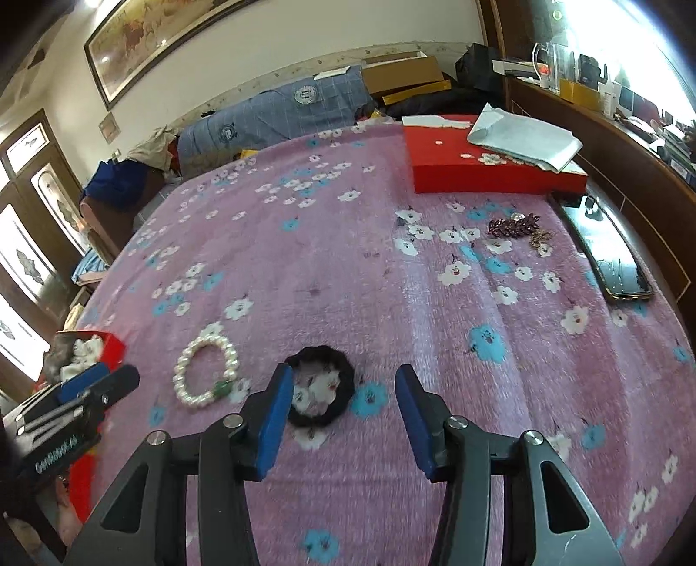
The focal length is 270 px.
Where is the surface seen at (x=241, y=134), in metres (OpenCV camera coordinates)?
(-0.625, -1.012, 1.316)

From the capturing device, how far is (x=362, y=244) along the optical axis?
0.241 m

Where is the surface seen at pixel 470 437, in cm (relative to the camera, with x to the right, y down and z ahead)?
(3.8, 4.1, 6.5)

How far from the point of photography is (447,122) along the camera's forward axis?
33.2 centimetres

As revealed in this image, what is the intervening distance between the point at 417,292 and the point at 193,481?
221 mm

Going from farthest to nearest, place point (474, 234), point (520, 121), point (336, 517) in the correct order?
point (520, 121)
point (474, 234)
point (336, 517)

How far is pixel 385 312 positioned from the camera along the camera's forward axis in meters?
0.190

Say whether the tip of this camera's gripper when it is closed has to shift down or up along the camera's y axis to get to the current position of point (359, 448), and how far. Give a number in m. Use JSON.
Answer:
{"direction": "down", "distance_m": 0.048}

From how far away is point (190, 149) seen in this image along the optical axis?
1419mm

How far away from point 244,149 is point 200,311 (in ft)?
5.000

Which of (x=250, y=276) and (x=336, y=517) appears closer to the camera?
(x=336, y=517)

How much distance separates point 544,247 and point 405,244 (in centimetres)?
13.4

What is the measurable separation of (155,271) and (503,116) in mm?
553

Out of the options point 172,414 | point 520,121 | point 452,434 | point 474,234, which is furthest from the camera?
point 520,121

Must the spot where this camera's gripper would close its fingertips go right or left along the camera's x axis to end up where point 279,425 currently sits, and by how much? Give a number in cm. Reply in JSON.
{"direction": "left", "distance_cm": 2.4}

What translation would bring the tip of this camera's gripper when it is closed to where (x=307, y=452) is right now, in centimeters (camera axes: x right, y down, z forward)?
(-2.3, 5.5, 1.2)

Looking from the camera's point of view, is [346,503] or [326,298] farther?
[326,298]

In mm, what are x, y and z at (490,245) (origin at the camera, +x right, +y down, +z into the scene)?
(129, -49, 206)

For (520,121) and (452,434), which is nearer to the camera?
(452,434)

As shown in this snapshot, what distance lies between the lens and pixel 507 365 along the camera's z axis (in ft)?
0.467

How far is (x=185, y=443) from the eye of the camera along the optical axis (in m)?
0.066

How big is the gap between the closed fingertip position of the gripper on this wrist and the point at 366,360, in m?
0.044

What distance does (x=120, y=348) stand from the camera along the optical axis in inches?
9.13

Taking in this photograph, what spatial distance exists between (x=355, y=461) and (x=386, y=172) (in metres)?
0.328

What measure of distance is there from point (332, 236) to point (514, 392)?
0.210m

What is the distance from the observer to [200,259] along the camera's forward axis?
0.995 feet

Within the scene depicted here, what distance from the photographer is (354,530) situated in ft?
0.347
